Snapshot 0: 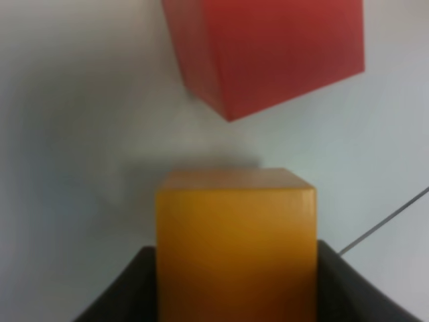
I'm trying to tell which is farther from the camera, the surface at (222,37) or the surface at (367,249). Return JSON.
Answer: {"value": "surface at (367,249)"}
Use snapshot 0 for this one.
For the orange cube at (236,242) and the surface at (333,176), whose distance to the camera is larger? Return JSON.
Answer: {"value": "surface at (333,176)"}
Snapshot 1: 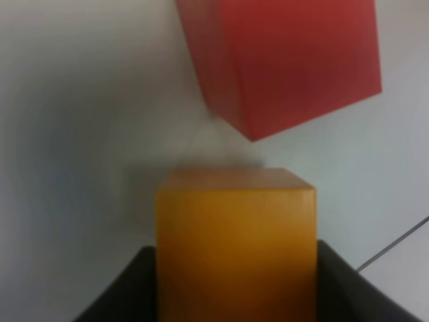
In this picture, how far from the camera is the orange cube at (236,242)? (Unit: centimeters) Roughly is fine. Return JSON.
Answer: {"value_cm": 10}
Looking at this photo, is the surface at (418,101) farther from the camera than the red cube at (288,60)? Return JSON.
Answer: {"value": true}
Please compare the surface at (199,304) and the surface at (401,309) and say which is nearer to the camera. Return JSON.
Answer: {"value": "surface at (401,309)"}
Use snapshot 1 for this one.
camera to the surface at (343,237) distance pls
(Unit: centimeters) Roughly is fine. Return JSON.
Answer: {"value_cm": 19}
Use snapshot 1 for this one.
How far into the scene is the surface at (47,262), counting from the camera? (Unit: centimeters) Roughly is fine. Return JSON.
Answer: {"value_cm": 14}
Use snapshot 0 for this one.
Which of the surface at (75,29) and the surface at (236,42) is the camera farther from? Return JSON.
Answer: {"value": "surface at (75,29)"}
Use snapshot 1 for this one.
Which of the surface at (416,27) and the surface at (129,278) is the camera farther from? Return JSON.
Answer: {"value": "surface at (416,27)"}
